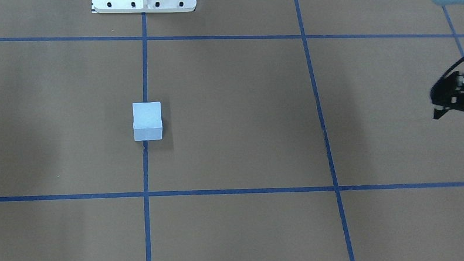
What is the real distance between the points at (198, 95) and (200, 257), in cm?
36.3
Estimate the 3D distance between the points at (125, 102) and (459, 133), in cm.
76.5
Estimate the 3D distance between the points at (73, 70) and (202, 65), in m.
0.306
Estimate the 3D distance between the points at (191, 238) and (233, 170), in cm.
17.2
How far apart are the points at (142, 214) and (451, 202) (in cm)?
65.3
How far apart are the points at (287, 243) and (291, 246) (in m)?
0.009
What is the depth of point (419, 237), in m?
0.821
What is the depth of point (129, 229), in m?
0.806
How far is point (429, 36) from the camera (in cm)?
104.9
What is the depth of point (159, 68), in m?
0.961
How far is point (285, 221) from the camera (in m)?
0.822
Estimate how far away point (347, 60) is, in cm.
100.3
